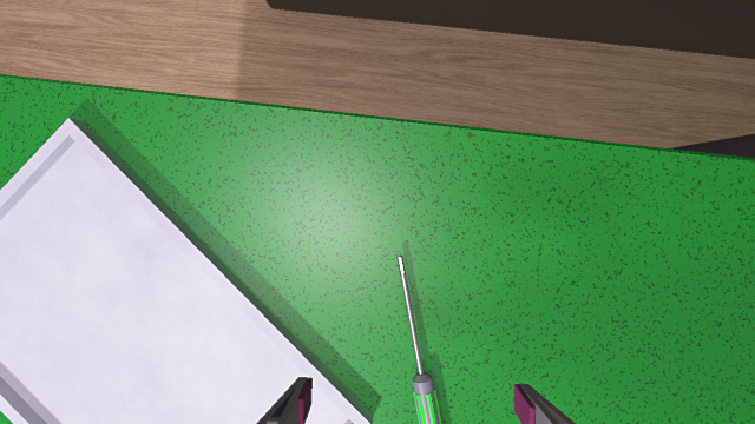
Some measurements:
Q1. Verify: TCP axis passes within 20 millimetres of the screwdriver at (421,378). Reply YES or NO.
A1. NO.

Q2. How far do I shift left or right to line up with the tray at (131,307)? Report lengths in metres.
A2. Left 0.163 metres.

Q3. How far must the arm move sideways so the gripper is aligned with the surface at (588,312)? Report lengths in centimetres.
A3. Right 11.1 centimetres.

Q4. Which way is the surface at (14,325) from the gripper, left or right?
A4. Left.

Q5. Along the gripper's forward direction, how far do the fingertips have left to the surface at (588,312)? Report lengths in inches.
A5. 4.9 inches.

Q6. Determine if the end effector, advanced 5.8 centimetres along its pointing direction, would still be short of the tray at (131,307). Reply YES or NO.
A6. YES.

